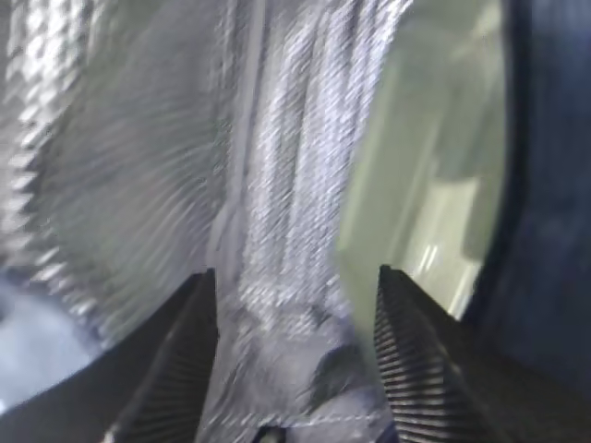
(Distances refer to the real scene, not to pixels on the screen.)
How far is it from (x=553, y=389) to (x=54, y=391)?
7.5cm

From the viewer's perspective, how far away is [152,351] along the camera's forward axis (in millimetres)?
80

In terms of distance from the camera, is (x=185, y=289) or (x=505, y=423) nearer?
(x=505, y=423)

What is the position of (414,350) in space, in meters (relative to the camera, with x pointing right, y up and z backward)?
(0.023, -0.028, -0.088)

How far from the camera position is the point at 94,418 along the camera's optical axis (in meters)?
0.060

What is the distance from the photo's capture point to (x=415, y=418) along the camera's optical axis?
89mm

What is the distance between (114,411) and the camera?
62mm

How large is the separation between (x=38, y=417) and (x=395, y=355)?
0.229 feet

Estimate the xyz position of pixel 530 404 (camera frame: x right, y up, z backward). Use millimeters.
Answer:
(32, -28, -64)

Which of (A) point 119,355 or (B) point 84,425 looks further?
(A) point 119,355

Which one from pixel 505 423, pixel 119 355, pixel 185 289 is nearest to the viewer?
pixel 505 423

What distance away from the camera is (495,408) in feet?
0.205

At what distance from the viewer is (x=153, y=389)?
7.1 cm

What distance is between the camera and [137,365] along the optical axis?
75mm

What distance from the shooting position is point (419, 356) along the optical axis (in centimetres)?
8.5
